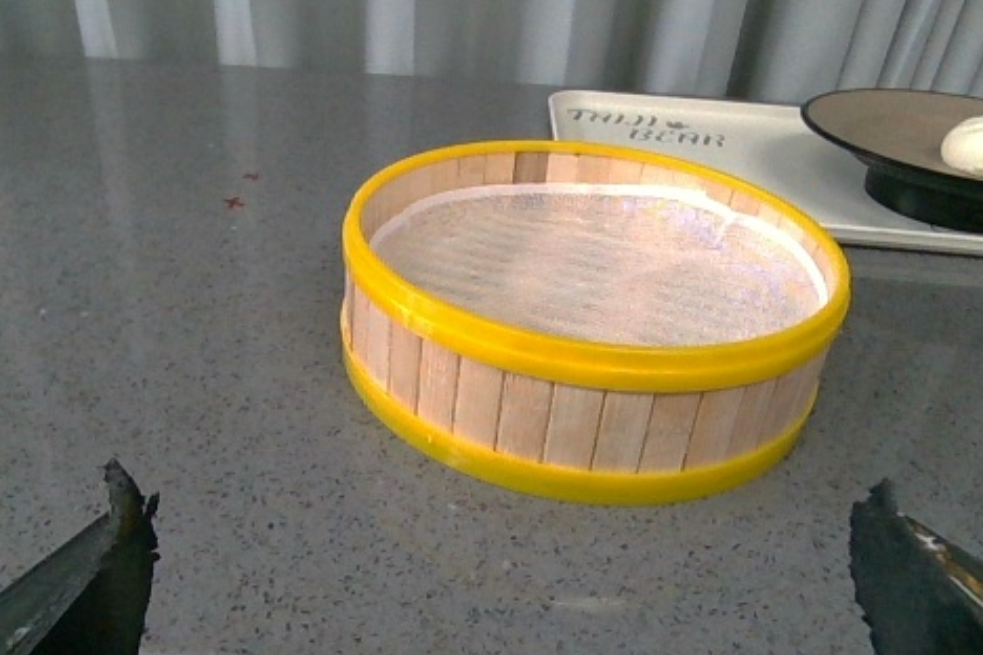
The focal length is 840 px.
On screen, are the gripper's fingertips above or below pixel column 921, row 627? above
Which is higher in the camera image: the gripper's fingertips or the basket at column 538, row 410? the basket at column 538, row 410
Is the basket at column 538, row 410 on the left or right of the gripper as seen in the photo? right
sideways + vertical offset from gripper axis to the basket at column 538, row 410 right 34 millimeters, down 96 millimeters
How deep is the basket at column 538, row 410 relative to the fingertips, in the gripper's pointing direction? 169 millimeters
